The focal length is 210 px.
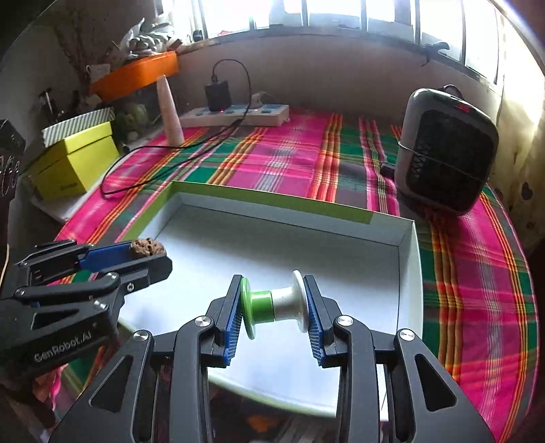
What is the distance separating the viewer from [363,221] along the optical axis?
16.2 centimetres

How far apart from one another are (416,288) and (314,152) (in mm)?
236

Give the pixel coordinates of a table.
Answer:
(278, 164)

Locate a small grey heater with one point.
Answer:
(446, 150)

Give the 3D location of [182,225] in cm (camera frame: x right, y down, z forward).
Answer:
(-9.4, -0.4, 20.9)

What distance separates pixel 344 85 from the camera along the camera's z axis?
389 mm

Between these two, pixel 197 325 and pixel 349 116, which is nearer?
pixel 197 325

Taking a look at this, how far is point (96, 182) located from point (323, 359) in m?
0.492

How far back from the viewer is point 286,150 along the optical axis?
0.968 feet

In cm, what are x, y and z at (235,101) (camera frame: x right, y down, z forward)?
(-9.6, -34.8, 49.3)

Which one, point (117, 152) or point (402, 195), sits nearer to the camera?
point (402, 195)

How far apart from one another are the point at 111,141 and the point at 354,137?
524 mm

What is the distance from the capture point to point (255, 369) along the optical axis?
0.382 feet

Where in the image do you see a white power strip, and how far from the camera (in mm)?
[234, 116], 373 mm

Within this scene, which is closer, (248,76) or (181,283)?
(181,283)

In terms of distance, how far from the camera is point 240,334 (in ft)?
0.438

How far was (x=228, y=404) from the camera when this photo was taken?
0.090 metres

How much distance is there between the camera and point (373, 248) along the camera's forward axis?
0.554ft

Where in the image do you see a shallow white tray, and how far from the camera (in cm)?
[273, 218], 19.6 cm

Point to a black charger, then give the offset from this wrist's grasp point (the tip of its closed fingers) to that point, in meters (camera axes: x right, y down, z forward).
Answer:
[218,95], offset (-0.114, -0.324, 0.247)

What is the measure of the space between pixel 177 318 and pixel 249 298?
0.277 ft

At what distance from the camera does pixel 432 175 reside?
0.169 metres
